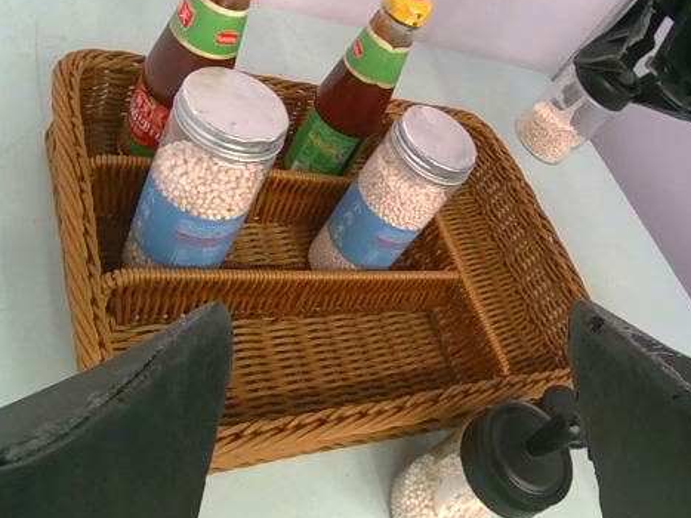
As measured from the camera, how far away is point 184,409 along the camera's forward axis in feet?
0.39

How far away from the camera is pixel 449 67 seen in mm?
799

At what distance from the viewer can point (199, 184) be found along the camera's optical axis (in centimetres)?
33.8

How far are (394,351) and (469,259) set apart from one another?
0.14 meters

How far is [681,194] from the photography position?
80.2 centimetres

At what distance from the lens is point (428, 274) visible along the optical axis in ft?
1.54

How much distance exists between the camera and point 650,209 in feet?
2.75

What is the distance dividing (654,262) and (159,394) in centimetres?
75.1

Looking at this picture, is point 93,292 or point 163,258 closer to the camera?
point 93,292

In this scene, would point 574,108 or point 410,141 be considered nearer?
point 410,141

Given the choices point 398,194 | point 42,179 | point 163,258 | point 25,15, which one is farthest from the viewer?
point 25,15

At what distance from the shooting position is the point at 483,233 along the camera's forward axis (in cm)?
60.7

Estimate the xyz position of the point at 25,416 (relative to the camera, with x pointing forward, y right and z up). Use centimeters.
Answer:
(8.7, -4.1, -2.0)

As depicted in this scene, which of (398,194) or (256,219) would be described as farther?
(256,219)

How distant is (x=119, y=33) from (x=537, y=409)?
46.3 centimetres

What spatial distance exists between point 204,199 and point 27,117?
20.9 centimetres

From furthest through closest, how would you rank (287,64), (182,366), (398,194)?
1. (287,64)
2. (398,194)
3. (182,366)

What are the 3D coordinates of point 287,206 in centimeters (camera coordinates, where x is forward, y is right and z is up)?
(49.1, -4.3, 4.0)

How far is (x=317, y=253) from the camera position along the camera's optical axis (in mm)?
478

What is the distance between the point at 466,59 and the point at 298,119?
0.38 meters

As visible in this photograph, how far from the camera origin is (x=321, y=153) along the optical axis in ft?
1.59

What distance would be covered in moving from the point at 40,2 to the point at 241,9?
26.9 cm

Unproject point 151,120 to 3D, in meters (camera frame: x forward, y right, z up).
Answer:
(0.414, -0.122, 0.088)
